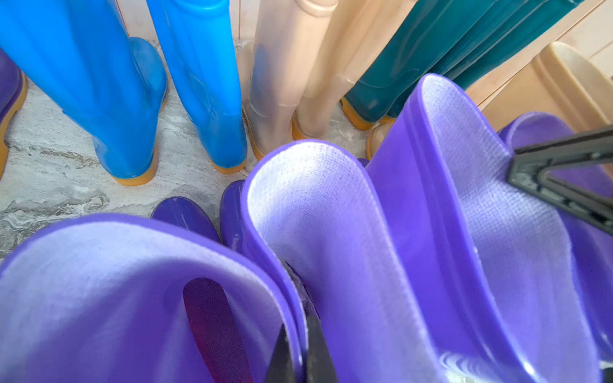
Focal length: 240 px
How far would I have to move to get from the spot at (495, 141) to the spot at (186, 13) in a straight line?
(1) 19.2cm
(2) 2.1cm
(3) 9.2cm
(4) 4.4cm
(1)
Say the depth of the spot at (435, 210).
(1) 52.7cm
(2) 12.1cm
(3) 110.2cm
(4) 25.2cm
(2)
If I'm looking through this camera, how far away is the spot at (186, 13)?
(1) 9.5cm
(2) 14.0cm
(2)
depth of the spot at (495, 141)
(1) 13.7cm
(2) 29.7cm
(1)
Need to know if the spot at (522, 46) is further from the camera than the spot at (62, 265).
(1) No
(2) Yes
(2)
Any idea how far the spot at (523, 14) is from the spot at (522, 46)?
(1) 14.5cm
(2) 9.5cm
(2)
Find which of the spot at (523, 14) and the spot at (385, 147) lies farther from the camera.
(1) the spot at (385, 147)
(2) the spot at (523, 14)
(2)
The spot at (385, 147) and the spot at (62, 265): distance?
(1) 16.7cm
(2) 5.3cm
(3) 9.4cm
(1)
